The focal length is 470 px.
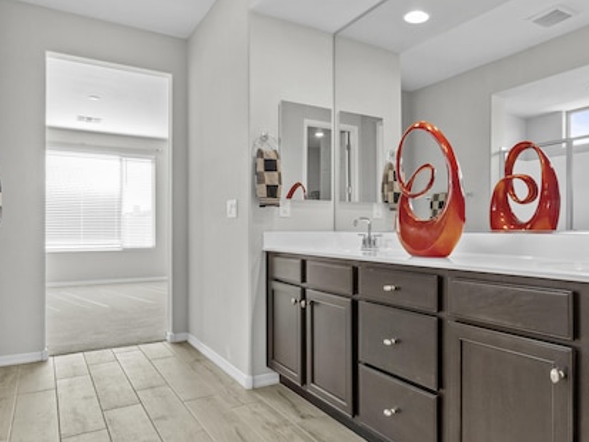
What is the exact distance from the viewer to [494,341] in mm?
1323

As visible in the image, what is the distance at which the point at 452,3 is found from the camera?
2.22 meters

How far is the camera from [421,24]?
2.40 metres

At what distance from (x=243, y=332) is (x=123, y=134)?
20.8 feet

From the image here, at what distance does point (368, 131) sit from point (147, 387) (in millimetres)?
2047

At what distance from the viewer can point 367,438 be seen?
79.6 inches

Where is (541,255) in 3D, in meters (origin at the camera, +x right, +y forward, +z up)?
(0.97, 1.73, -0.14)

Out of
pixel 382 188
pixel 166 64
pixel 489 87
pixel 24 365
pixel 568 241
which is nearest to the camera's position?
pixel 568 241

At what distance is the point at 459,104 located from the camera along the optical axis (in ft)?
6.96

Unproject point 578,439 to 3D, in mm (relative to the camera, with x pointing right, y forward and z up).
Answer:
(718, 1081, -554)

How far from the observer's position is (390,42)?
2653mm

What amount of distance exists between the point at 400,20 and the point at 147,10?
2.01 m

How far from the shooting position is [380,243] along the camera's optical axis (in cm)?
265

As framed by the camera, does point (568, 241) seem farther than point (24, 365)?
No

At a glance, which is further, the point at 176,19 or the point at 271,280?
the point at 176,19

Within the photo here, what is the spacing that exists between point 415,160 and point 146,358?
2.44m

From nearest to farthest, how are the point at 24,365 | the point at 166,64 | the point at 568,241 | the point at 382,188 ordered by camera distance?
1. the point at 568,241
2. the point at 382,188
3. the point at 24,365
4. the point at 166,64

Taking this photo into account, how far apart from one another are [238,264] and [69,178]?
6.18 m

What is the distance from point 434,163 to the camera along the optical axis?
2243 millimetres

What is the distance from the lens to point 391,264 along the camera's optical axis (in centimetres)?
179

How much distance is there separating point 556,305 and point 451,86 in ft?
4.49

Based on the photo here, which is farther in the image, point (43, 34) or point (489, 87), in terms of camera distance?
point (43, 34)

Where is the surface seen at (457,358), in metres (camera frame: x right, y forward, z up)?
(0.53, 1.45, -0.45)
